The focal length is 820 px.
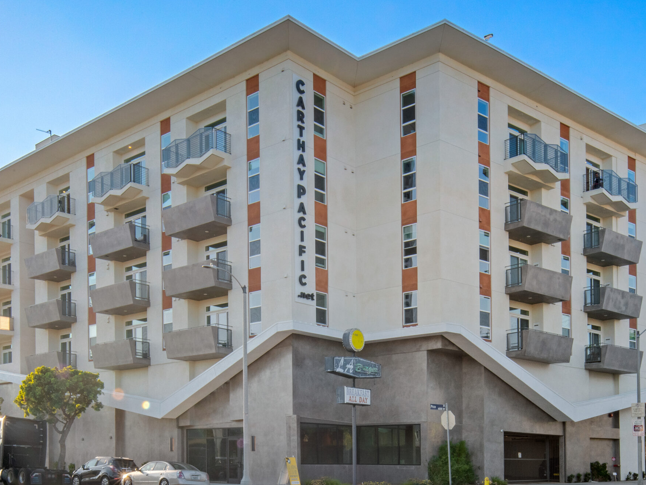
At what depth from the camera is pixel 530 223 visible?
41094mm

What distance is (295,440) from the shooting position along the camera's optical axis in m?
36.4

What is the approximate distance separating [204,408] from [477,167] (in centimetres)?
1820

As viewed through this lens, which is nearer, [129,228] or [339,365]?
[339,365]

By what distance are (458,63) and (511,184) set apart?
7384 mm

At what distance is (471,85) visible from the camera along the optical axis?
4097 cm

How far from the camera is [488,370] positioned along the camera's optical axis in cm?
3965

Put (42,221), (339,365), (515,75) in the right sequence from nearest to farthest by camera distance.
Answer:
1. (339,365)
2. (515,75)
3. (42,221)

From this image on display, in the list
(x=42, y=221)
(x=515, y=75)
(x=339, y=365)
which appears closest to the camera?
(x=339, y=365)

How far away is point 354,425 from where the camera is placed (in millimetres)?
31343

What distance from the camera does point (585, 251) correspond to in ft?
151

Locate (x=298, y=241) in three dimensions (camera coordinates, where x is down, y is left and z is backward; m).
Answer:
(-0.05, 1.12, -37.99)

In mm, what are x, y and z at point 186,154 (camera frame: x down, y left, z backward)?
(-4609, 7107, -42690)

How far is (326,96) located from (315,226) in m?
6.87

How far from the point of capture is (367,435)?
40.4 meters

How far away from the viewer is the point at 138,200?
46833 mm

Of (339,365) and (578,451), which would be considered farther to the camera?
(578,451)

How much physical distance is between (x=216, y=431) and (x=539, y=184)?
2131 centimetres

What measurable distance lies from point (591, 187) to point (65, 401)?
103 ft

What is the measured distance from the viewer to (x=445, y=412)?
30.8m

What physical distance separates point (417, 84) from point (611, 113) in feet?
44.1

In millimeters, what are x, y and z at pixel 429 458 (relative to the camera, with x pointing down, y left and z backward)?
(9977, -4916, -37623)
